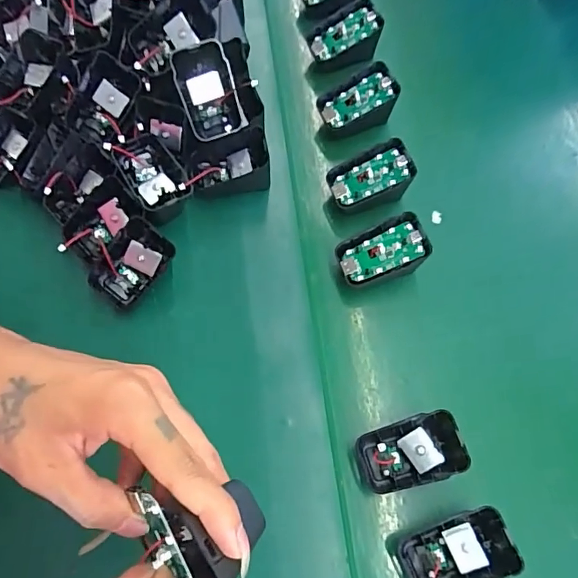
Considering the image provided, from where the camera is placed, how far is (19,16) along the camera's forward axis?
19.38 inches

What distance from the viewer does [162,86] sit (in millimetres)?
416

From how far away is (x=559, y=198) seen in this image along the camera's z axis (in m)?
0.459

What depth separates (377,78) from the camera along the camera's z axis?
0.460 meters

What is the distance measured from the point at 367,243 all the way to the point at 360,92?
156 millimetres

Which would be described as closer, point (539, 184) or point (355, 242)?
point (355, 242)

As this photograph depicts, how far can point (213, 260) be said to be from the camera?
0.407 meters

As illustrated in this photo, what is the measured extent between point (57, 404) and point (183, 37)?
35.1cm

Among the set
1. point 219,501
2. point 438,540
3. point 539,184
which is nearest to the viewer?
point 219,501

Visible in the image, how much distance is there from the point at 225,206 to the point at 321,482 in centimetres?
24.7

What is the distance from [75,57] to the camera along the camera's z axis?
44.3 centimetres

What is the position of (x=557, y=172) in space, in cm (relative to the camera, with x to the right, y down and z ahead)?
(25.2, -10.5, 47.4)

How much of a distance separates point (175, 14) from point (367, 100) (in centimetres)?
17.9

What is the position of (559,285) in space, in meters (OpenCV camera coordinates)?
(0.232, 0.000, 0.420)

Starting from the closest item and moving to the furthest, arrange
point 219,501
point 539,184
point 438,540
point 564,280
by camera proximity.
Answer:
1. point 219,501
2. point 438,540
3. point 564,280
4. point 539,184

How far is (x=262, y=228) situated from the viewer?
0.424 metres

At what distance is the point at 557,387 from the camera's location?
378 millimetres

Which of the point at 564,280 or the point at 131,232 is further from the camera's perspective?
the point at 564,280

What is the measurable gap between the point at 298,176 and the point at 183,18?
15.7cm

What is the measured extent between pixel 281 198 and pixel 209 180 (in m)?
0.068

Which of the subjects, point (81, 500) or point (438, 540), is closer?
point (81, 500)

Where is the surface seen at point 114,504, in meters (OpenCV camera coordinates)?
(-0.079, 0.098, 0.199)

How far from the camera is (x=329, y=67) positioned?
50.6 cm
